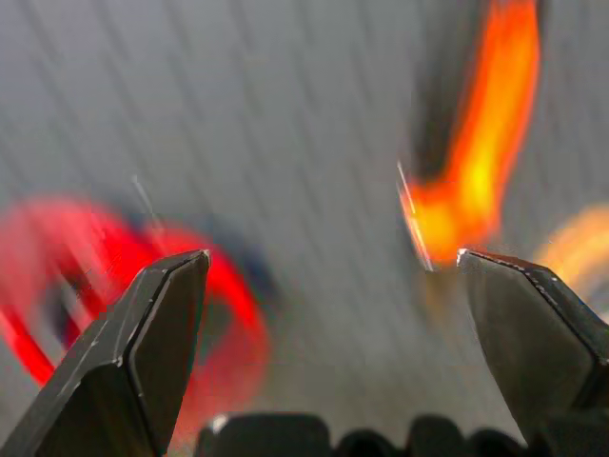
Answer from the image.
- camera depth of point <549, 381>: 7.0 cm
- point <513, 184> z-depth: 19.2 cm
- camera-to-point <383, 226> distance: 19.1 cm
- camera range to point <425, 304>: 21.9 cm
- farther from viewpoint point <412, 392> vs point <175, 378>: point <412, 392>
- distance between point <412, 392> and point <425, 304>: 7.5 cm
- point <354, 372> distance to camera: 23.6 cm
